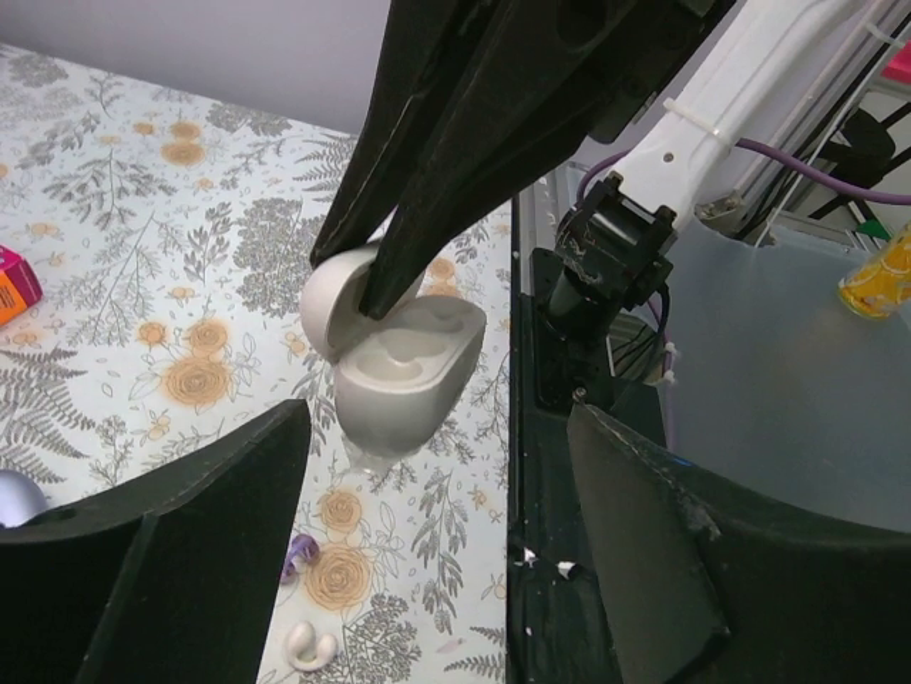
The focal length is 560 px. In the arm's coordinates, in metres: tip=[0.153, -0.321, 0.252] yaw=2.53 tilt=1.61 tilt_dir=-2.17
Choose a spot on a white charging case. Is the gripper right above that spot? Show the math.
White charging case: pixel (406, 364)
Where the gripper would land: (439, 414)
Offset right in the picture ≈ -0.013 m
Offset up in the picture ≈ -0.003 m
Picture right, in the arm's axes = (cos(yaw), sin(yaw)) = (cos(2.53), sin(2.53)) = (-0.819, 0.574)
Picture up, in the arm's axes = (-sin(yaw), cos(yaw)) = (-0.574, -0.819)
Move = offset right × picture right + offset up × picture up = -0.013 × (-0.819, 0.574) + (-0.003) × (-0.574, -0.819) = (0.012, -0.005) m
New position = tip + move = (0.153, -0.321) + (0.012, -0.005) = (0.165, -0.326) m
Distance to move = √(0.012² + (-0.005)²) = 0.013 m
Lined up (within 0.02 m)? 0.013 < 0.02, so yes
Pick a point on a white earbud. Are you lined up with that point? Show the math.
White earbud: pixel (308, 654)
Where the gripper would land: (439, 414)
Offset right in the picture ≈ -0.021 m
Offset up in the picture ≈ -0.006 m
Picture right, in the arm's axes = (cos(yaw), sin(yaw)) = (cos(2.53), sin(2.53)) = (-0.819, 0.574)
Picture up, in the arm's axes = (-sin(yaw), cos(yaw)) = (-0.574, -0.819)
Move = offset right × picture right + offset up × picture up = -0.021 × (-0.819, 0.574) + (-0.006) × (-0.574, -0.819) = (0.021, -0.007) m
New position = tip + move = (0.153, -0.321) + (0.021, -0.007) = (0.174, -0.328) m
Distance to move = √(0.021² + (-0.007)²) = 0.022 m
Lined up (within 0.02 m)? 0.022 ≥ 0.02, so no
